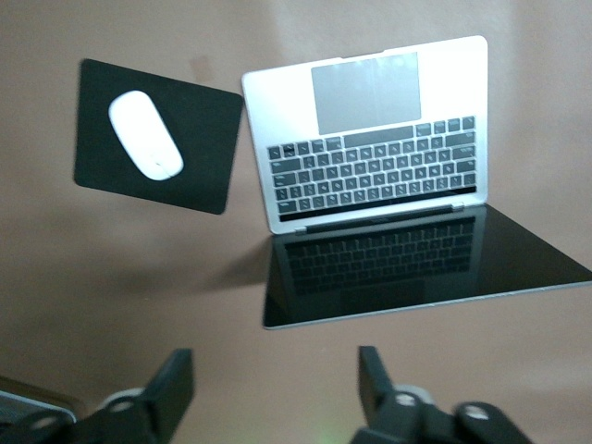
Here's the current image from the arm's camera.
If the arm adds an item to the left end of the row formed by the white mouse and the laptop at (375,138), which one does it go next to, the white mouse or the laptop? the white mouse
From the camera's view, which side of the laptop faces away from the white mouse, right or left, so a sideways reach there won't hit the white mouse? right
